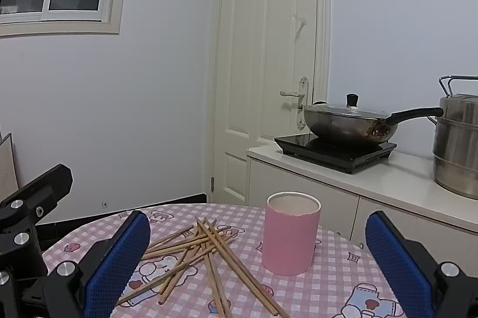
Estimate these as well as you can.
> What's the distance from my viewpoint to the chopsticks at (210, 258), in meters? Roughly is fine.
0.38 meters
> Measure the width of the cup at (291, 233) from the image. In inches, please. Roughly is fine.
3 inches
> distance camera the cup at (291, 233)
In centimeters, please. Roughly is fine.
35 centimeters
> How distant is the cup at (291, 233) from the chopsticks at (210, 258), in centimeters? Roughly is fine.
14 centimeters
